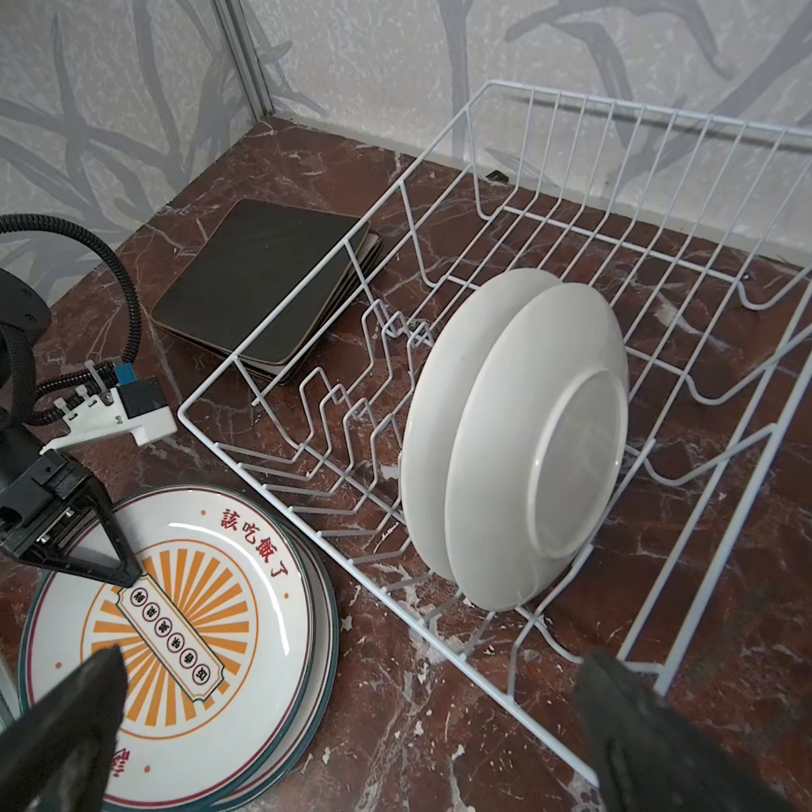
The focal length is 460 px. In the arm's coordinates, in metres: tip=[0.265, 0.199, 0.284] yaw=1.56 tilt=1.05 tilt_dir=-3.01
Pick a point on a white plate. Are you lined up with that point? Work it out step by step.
White plate: at (476, 325)
Going straight down, the gripper lands at: (430, 707)
Gap right in the image ≈ 0.054 m
Gap up in the image ≈ 0.161 m
Image right, in the arm's axes = (cos(yaw), sin(yaw)) = (cos(1.56), sin(1.56)) = (0.011, 1.000)
Image up, in the arm's axes = (-sin(yaw), cos(yaw)) = (-1.000, 0.011)
Move = gap right × image right + gap up × image up = 0.054 × (0.011, 1.000) + 0.161 × (-1.000, 0.011) = (-0.160, 0.056) m
Target = tip + move = (0.265, 0.199) + (-0.160, 0.056) = (0.105, 0.255) m
Length of the move = √((-0.160)² + 0.056²) = 0.170 m
Lined up (within 0.02 m)? 0.170 ≥ 0.02, so no
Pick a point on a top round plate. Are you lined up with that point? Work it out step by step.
Top round plate: at (210, 627)
Going straight down, the gripper lands at: (430, 707)
Gap right in the image ≈ -0.161 m
Gap up in the image ≈ 0.050 m
Image right, in the arm's axes = (cos(yaw), sin(yaw)) = (cos(1.56), sin(1.56)) = (0.011, 1.000)
Image up, in the arm's axes = (-sin(yaw), cos(yaw)) = (-1.000, 0.011)
Move = gap right × image right + gap up × image up = -0.161 × (0.011, 1.000) + 0.050 × (-1.000, 0.011) = (-0.052, -0.160) m
Target = tip + move = (0.265, 0.199) + (-0.052, -0.160) = (0.213, 0.039) m
Length of the move = √((-0.052)² + (-0.160)²) = 0.168 m
Lined up (within 0.02 m)? 0.168 ≥ 0.02, so no
